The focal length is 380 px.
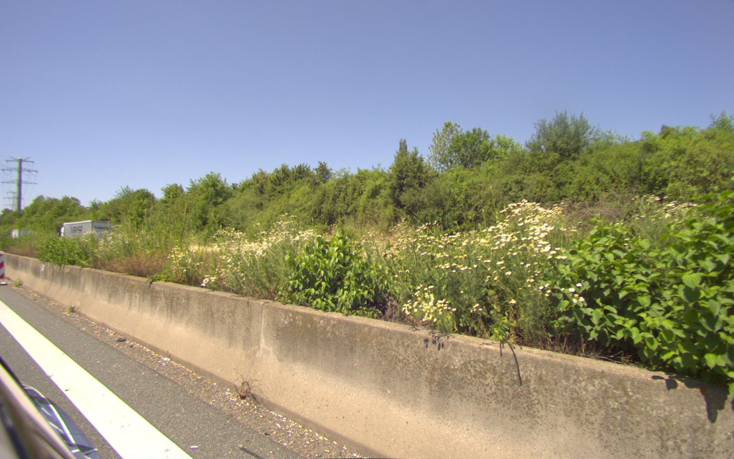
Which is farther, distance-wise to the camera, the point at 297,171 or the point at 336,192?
the point at 297,171

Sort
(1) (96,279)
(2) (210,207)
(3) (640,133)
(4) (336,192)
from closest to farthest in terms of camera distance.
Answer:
(1) (96,279), (3) (640,133), (4) (336,192), (2) (210,207)

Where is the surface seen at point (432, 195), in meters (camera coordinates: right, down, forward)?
(5.09, -2.29, 27.26)

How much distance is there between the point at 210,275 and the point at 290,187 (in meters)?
41.0

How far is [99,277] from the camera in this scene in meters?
7.00

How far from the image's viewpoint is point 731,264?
180cm

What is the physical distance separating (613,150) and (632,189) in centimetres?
404

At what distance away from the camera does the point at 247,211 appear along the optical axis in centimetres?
4678

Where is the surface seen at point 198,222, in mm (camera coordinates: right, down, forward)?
(-22476, -766, 52805)

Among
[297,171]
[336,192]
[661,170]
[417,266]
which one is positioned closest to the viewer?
[417,266]

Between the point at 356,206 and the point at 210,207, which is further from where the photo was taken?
the point at 210,207

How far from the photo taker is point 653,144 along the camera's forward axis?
2427 centimetres

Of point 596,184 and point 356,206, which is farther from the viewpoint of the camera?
point 356,206

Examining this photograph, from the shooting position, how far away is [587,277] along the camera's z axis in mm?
2353

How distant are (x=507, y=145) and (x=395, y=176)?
12.0 metres

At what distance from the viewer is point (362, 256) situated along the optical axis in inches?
139

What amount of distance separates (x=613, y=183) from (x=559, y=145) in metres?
4.58

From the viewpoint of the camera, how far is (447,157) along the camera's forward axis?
40710 millimetres

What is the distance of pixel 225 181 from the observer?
6095 centimetres

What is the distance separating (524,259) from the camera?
2.73 m

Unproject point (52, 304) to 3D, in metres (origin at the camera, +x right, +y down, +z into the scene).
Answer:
(-6.77, 1.63, 8.35)

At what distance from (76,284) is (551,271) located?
359 inches

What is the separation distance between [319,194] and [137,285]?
33.4m
